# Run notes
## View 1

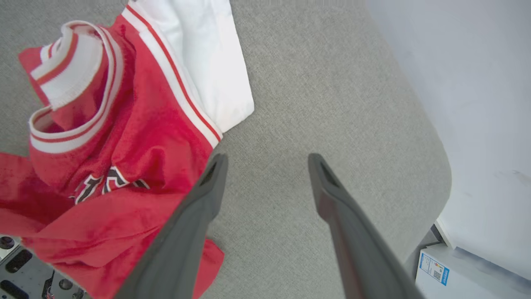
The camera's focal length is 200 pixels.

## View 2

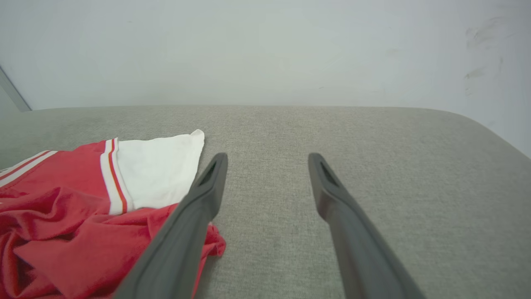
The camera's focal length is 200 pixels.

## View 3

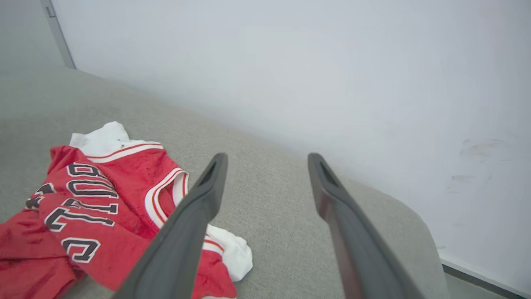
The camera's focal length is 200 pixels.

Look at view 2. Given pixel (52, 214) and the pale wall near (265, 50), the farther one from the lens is the pale wall near (265, 50).
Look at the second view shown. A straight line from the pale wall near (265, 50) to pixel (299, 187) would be 41 cm long.
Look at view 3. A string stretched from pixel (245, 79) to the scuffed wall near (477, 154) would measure 60 cm.
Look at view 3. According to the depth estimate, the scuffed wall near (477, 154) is 45 cm from the camera.
